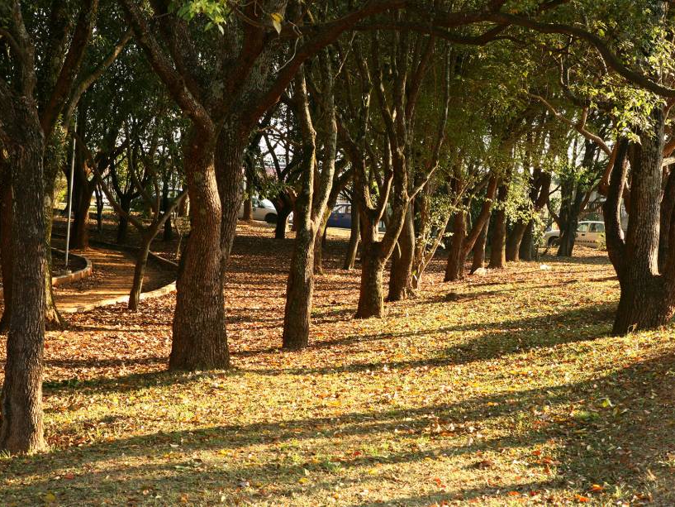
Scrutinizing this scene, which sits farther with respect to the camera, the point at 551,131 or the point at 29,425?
the point at 551,131

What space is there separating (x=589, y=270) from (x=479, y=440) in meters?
18.3

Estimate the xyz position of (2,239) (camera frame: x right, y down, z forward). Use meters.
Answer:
(-5.05, -0.21, 11.72)

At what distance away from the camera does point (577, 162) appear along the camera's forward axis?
3430cm

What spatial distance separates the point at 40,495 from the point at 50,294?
803 centimetres

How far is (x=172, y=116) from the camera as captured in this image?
17.0 metres

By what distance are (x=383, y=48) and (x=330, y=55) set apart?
3348 millimetres

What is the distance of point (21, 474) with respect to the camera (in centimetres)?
599

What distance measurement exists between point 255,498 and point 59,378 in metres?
5.27

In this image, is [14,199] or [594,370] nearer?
[14,199]

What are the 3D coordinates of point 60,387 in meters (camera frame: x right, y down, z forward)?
(-3.37, 1.63, 9.47)

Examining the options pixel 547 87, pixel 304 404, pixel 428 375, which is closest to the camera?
pixel 304 404

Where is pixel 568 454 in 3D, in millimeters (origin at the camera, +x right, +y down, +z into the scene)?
(2033, 1764, 6817)

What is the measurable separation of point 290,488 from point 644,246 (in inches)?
294

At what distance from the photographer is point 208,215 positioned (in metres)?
9.42

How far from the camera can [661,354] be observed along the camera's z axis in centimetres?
956

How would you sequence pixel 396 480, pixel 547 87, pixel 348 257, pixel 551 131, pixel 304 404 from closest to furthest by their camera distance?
1. pixel 396 480
2. pixel 304 404
3. pixel 547 87
4. pixel 551 131
5. pixel 348 257

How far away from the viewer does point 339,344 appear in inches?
502

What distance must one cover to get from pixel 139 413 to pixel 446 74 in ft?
32.0

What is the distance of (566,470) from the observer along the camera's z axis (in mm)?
6438

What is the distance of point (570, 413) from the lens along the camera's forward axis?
26.0 feet

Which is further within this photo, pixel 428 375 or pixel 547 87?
pixel 547 87

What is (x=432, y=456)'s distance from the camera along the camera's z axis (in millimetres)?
6710
